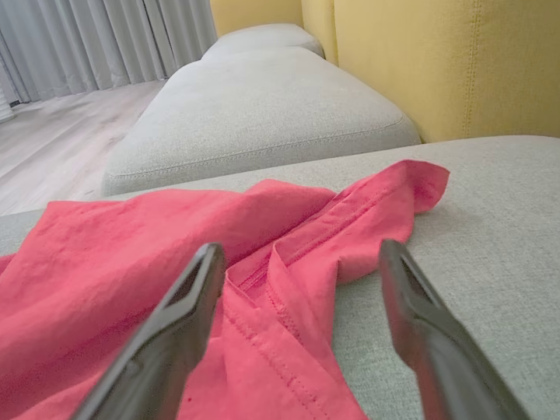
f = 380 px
Camera distance of the point at (x=486, y=253) in millimetres? A rough figure will do. The distance from the camera to the point at (x=486, y=253) is 245 millimeters.
Depth estimate for the point at (x=260, y=368), please. Answer in millimetres. A rough figure will do. Seen from the camera, the point at (x=260, y=368) lies at a depth of 171 millimeters.
Which is nearest the camera out of the point at (x=393, y=384) and the point at (x=111, y=232)? Measured from the camera, the closer of the point at (x=393, y=384) and the point at (x=111, y=232) is the point at (x=393, y=384).
Which object, the point at (x=17, y=300) or the point at (x=388, y=113), has more distance to the camera? Measured from the camera, the farther of the point at (x=17, y=300) and the point at (x=388, y=113) is the point at (x=388, y=113).
Give me the range from the camera to the point at (x=73, y=153). Answer in millimetres. A rough figure will do. From the viewpoint of this photo, the point at (x=73, y=153) is 1959 millimeters away.
Calculate the distance from the point at (x=486, y=253) to the point at (x=260, y=368). Answer in millimetres. A rough figure will do. The point at (x=486, y=253) and the point at (x=260, y=368) sit about 169 millimeters from each other.
